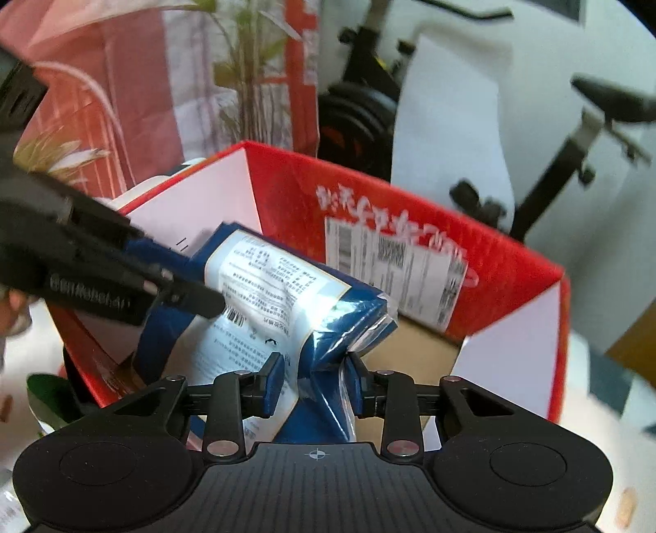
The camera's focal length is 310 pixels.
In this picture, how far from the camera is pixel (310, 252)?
0.301 m.
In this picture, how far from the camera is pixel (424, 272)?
0.233 m.
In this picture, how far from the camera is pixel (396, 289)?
0.260 m.
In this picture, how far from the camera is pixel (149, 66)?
0.340 m.
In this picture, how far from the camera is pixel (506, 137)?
0.710 m.
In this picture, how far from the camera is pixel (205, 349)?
0.179 m.
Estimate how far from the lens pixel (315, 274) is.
0.156 m.
